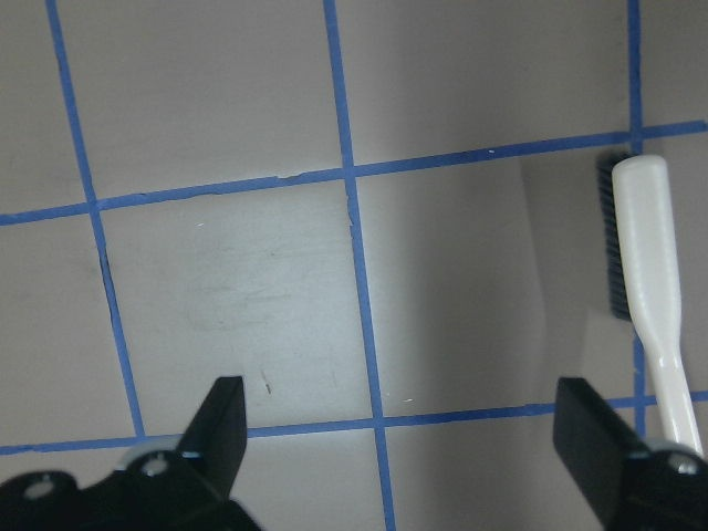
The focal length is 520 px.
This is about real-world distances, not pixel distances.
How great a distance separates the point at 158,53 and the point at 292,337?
27.5 cm

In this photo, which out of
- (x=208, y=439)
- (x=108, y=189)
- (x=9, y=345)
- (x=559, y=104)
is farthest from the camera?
(x=9, y=345)

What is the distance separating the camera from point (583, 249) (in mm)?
446

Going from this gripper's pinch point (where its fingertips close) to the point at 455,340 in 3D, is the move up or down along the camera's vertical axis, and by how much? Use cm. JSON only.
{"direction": "down", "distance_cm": 3.1}

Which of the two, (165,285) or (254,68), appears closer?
(254,68)

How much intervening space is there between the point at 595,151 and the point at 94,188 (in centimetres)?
43.9

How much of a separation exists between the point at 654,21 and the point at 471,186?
0.19m

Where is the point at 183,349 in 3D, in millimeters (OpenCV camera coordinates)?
(-171, 81, 493)

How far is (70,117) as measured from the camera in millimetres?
458

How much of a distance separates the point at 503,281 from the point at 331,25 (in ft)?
0.86

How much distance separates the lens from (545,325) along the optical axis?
462 mm

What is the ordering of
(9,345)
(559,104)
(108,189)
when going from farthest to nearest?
(9,345) > (108,189) > (559,104)

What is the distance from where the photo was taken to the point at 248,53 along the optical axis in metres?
0.44

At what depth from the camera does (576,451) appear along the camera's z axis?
5.08 inches

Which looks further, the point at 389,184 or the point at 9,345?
the point at 9,345

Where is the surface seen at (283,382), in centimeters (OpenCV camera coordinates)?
(-7.5, 11.2, 49.2)

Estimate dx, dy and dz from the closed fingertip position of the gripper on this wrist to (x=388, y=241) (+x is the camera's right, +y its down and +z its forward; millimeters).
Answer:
(11, -58, 299)

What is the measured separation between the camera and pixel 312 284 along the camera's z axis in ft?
1.54

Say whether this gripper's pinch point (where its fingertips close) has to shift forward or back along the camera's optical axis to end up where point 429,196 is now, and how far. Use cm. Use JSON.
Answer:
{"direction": "forward", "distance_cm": 28.8}

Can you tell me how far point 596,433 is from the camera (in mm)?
117

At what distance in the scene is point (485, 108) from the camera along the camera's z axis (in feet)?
1.41

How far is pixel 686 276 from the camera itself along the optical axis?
444mm

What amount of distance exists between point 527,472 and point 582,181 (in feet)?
0.90

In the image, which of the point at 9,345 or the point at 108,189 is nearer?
the point at 108,189

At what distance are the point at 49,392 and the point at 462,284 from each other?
1.374 feet

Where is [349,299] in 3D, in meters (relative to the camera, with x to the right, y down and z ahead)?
(-0.013, 0.032, 0.471)

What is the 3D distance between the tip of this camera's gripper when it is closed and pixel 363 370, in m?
0.33
